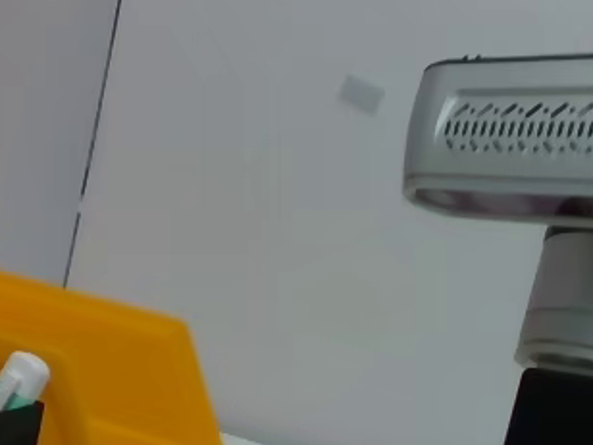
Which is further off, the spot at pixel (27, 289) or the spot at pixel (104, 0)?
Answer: The spot at pixel (104, 0).
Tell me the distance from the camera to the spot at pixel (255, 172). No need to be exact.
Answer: 35 inches.
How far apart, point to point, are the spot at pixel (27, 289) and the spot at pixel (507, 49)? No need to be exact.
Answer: 16 inches.
